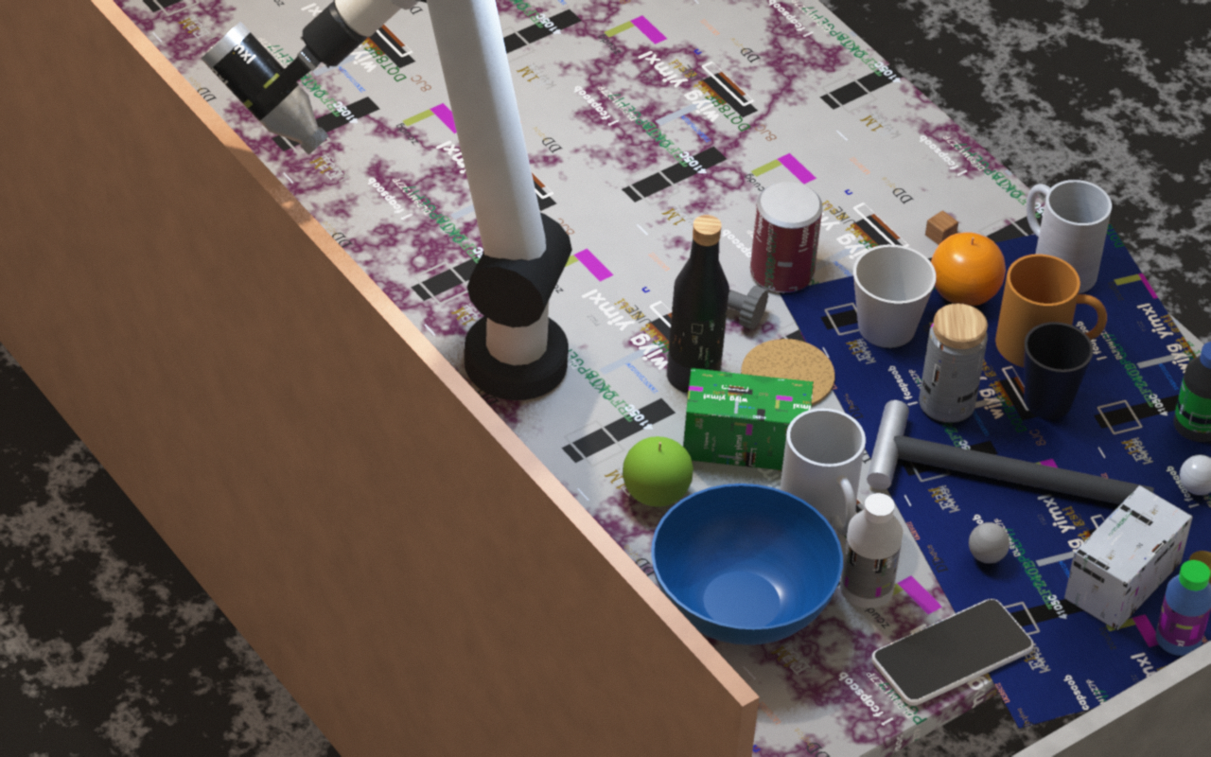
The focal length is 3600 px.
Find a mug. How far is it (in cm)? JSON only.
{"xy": [1072, 225], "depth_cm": 402.1}
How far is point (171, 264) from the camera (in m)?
4.169
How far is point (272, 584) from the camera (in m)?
4.326
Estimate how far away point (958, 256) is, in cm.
402.7
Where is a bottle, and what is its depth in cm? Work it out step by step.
Location: (871, 554)
Edges: (846, 546), (899, 555)
Apparent span = √((899 − 846)² + (555 − 546)²) = 54 px
True span ≈ 5.5 cm
Depth = focal length × true span ÷ apparent span = 3600 × 5.5 ÷ 54 = 366.7 cm
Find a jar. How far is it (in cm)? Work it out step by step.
Location: (954, 362)
Edges: (926, 358), (981, 367)
Apparent span = √((981 − 926)² + (367 − 358)²) = 56 px
True span ≈ 6.0 cm
Depth = focal length × true span ÷ apparent span = 3600 × 6.0 ÷ 56 = 385.7 cm
